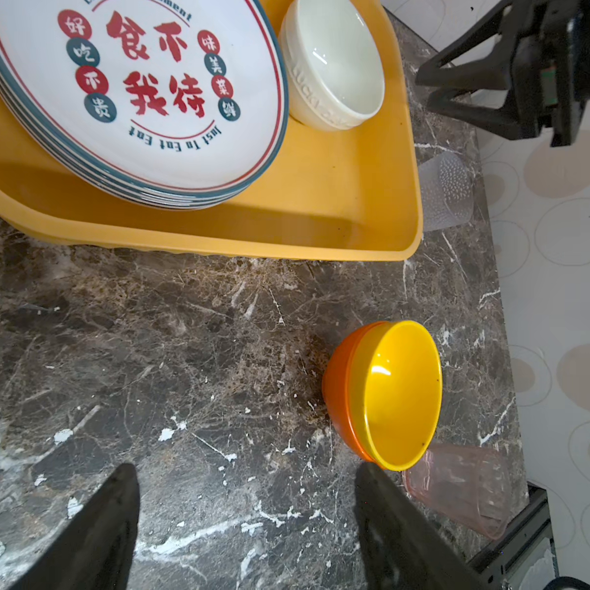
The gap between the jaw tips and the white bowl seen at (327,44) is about 35.7 cm.
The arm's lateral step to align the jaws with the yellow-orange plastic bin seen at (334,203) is 9.9 cm right.
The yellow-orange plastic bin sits 35.3 cm from the camera.
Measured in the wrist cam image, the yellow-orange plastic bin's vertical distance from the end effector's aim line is 1.1 cm up.
